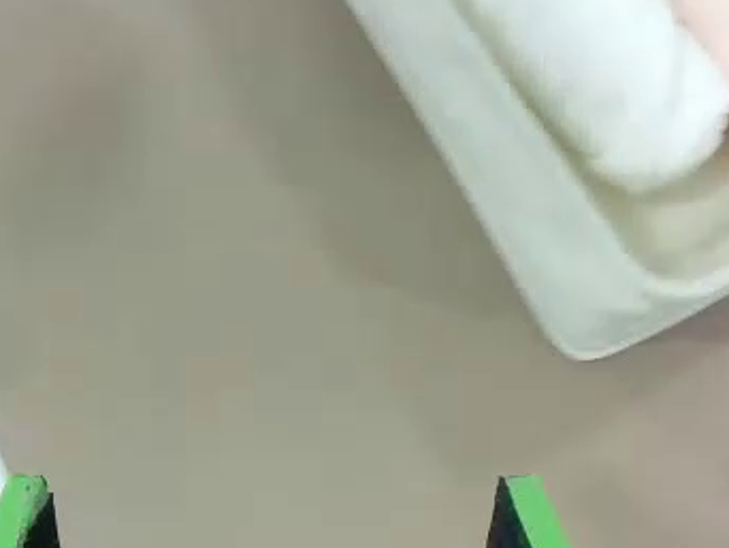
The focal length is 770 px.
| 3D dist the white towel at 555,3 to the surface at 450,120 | 3.0 inches |
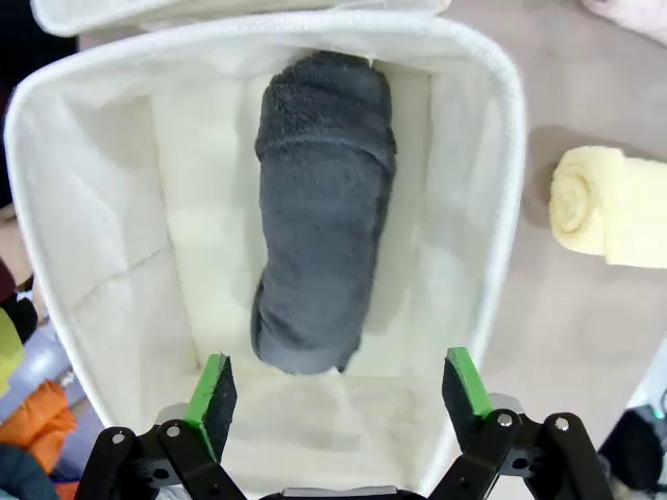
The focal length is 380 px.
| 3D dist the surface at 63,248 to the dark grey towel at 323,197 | 5.7 inches |
